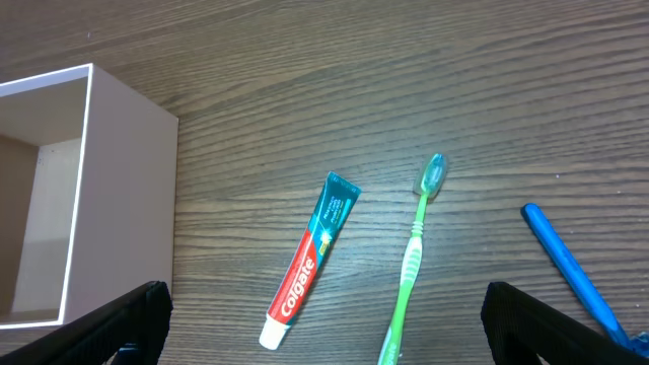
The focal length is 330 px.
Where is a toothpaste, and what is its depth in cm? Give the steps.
Pixel: (339, 196)
Edge pixels: (263, 345), (345, 181)
Apparent span = sqrt((345 - 263)^2 + (345 - 181)^2) = 183 px
True span: about 14.4 cm
Depth = focal length * true span / apparent span = 330 * 14.4 / 183 = 26.0 cm
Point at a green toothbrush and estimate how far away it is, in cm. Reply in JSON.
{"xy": [429, 181], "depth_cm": 25.3}
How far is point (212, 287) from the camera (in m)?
0.291
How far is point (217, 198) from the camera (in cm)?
31.2
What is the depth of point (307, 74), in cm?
32.3
